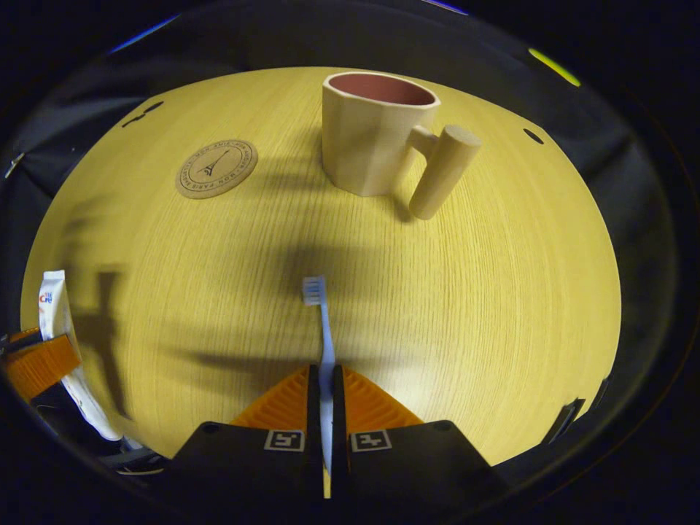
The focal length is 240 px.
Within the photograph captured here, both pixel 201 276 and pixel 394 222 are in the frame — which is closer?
pixel 201 276

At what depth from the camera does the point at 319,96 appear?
0.812ft

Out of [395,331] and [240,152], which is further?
[240,152]

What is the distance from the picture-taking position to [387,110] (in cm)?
10.4

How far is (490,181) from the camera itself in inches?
8.50

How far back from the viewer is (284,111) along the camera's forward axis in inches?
9.04

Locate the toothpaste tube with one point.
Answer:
(60, 328)

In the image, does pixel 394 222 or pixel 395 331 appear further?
pixel 394 222

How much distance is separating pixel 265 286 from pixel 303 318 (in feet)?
0.121

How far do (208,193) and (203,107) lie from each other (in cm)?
24.4

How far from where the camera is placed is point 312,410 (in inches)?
3.30

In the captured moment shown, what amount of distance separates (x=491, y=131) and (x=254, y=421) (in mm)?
456

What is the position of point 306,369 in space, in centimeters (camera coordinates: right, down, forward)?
(-2.5, 7.5, 12.8)

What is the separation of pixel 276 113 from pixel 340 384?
324 millimetres

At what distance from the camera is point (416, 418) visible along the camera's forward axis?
7.7 centimetres

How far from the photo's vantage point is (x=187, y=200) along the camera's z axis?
6.84 inches

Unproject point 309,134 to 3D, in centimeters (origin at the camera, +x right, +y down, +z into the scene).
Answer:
(-3.9, -15.6, 21.3)

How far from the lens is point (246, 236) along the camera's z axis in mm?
166
